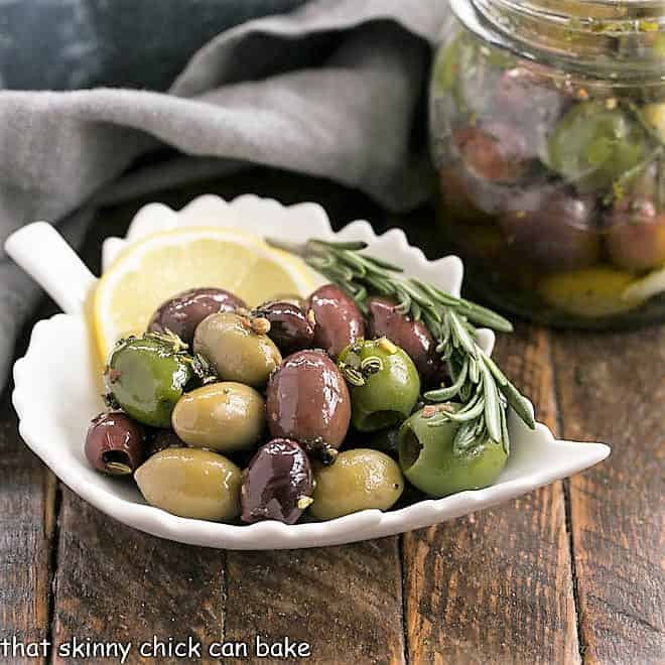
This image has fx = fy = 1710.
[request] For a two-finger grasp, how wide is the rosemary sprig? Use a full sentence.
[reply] In reality, the rosemary sprig is 27 millimetres wide.
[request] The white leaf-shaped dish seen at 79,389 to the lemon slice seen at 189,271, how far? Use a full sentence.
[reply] A straight line from the white leaf-shaped dish seen at 79,389 to the lemon slice seen at 189,271 would be 52 millimetres long.
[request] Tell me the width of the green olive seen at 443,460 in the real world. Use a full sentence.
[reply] The width of the green olive seen at 443,460 is 24 millimetres.
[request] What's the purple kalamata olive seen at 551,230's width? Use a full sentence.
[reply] Edge to edge, the purple kalamata olive seen at 551,230 spans 22 millimetres.
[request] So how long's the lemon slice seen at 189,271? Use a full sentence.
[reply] The longest side of the lemon slice seen at 189,271 is approximately 57 millimetres.
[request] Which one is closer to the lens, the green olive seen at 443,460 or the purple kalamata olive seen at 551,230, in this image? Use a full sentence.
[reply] Of the green olive seen at 443,460 and the purple kalamata olive seen at 551,230, nearest the camera position is the green olive.
